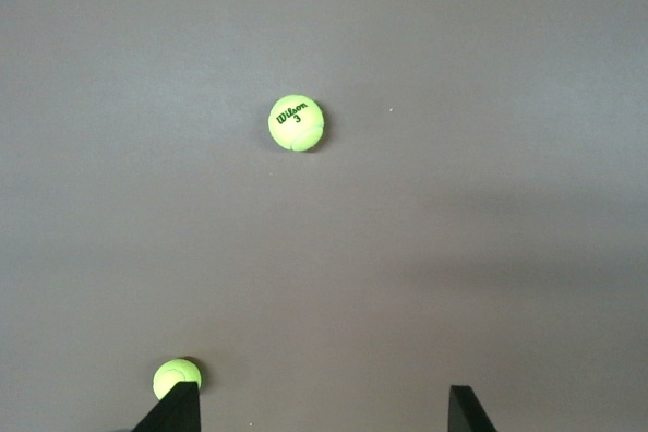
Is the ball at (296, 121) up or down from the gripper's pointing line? up
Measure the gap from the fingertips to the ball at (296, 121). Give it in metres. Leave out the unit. 0.412
